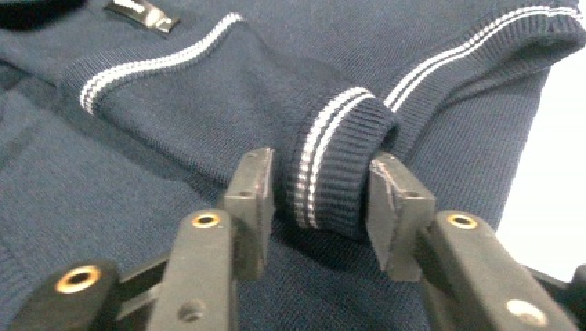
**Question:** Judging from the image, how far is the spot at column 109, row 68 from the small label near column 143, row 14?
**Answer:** 7 centimetres

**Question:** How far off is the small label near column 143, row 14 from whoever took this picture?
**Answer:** 20 centimetres

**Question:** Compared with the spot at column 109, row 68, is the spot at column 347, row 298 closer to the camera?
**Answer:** Yes

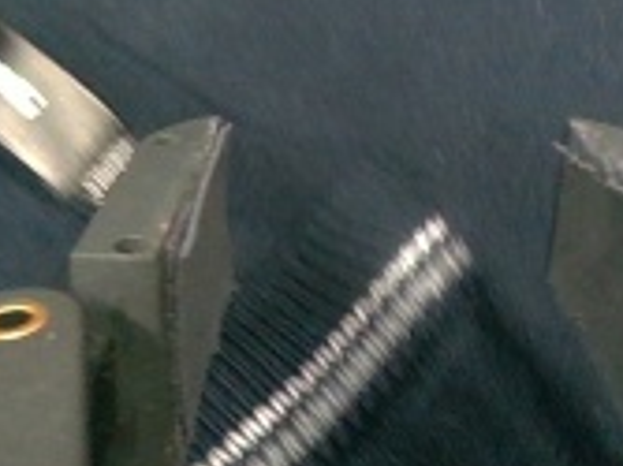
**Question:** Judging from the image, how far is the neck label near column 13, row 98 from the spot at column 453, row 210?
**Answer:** 8 centimetres

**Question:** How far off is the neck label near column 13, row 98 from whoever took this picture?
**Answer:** 14 centimetres

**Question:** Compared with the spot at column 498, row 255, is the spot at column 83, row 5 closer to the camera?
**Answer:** No

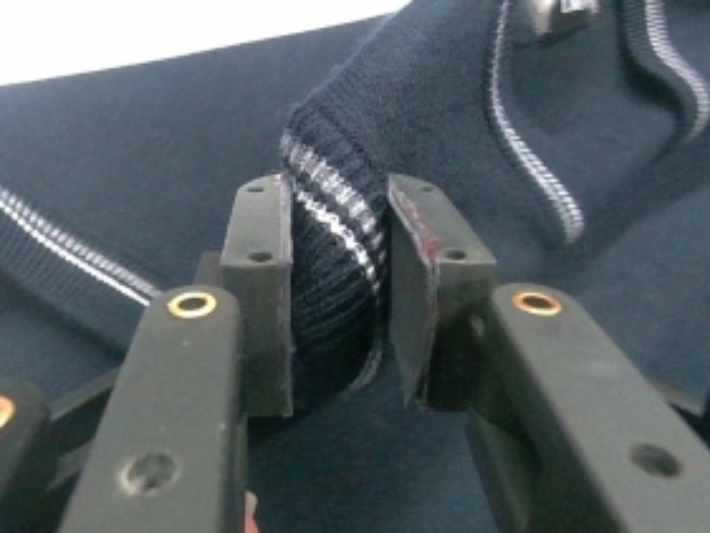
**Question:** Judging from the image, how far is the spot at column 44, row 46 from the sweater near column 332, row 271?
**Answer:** 20 centimetres

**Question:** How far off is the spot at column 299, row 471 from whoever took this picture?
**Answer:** 16 centimetres

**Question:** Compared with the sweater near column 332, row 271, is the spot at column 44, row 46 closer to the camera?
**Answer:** No

